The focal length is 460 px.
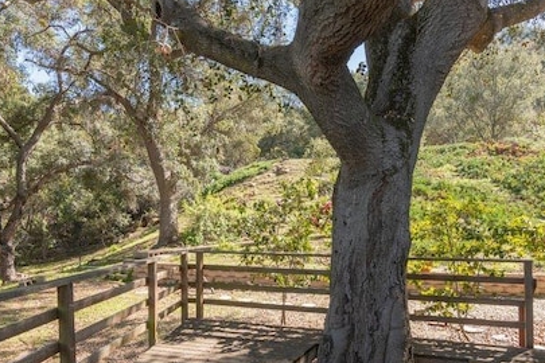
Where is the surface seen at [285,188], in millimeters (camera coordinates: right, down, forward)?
(230, 128, 7471)

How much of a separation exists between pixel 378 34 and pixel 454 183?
9459 mm

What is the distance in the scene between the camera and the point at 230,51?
390 centimetres

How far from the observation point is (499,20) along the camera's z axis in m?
4.55

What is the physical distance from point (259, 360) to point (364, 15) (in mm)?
3144

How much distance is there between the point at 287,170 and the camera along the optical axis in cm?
1850

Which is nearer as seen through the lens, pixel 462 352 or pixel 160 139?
pixel 462 352

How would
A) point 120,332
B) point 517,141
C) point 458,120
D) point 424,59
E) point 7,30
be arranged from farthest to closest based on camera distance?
point 458,120, point 517,141, point 7,30, point 120,332, point 424,59

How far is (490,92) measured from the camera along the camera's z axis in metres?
22.4

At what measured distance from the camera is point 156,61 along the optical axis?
6.63m

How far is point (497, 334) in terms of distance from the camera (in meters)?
6.11

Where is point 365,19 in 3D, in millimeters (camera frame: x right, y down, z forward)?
(625, -1075, 3120)

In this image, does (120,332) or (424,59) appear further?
(120,332)

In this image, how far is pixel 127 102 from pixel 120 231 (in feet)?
24.9

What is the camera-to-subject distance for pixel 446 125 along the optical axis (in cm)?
2471

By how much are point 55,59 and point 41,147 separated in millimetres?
3252

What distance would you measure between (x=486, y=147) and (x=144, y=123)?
11.6 metres

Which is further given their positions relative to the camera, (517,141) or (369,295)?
(517,141)

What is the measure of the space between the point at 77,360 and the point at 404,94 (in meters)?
3.43

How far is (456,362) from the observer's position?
4.17 metres

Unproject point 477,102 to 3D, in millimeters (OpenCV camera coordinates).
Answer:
(10212, -3906, 22665)

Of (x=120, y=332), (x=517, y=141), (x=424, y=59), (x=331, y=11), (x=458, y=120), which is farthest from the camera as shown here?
(x=458, y=120)

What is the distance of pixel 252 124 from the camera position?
1785cm
